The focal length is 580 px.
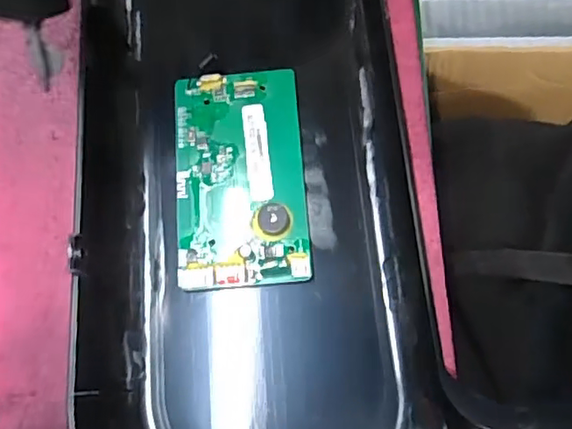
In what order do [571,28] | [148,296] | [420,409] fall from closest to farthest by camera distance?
[420,409], [148,296], [571,28]

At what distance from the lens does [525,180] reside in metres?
0.497

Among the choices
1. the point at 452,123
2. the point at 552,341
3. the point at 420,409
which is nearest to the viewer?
the point at 420,409

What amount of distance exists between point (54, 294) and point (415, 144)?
18.7cm

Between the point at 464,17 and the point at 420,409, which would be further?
the point at 464,17

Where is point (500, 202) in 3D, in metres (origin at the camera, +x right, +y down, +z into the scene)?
(0.186, -0.010, 0.498)

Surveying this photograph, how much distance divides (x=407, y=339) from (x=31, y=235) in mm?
183

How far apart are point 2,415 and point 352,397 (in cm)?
15.5

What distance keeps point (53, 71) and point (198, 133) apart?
7.0 centimetres

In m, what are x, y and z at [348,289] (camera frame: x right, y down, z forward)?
(0.028, 0.034, 0.261)

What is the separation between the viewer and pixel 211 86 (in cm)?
28.7

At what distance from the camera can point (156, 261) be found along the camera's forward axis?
0.880ft

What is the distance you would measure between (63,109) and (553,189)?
389 mm

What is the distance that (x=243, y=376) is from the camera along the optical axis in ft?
0.841

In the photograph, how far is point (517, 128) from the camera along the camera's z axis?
0.534 metres

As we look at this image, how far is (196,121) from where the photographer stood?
0.283m

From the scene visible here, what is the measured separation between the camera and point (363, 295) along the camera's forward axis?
0.260 metres

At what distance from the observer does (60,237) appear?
0.278 m

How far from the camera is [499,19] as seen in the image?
0.681m

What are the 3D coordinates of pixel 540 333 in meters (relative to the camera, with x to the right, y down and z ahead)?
(0.180, 0.084, 0.409)

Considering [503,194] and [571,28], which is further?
[571,28]

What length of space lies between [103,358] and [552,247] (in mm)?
368

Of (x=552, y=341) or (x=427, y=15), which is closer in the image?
(x=552, y=341)
